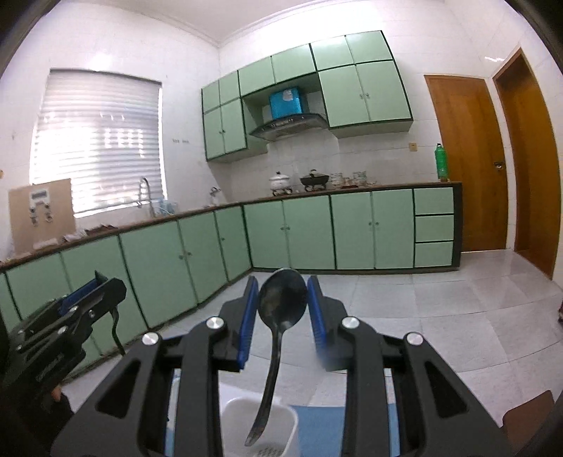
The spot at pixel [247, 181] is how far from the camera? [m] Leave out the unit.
2.80
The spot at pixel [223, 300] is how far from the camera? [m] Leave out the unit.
1.75
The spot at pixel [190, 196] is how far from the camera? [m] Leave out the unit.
2.29
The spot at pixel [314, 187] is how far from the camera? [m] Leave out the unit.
2.18
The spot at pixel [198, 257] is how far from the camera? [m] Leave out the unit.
1.67
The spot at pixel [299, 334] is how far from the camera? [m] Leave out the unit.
1.19
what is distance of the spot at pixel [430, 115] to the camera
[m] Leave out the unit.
1.66
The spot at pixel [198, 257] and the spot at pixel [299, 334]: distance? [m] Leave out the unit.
1.01
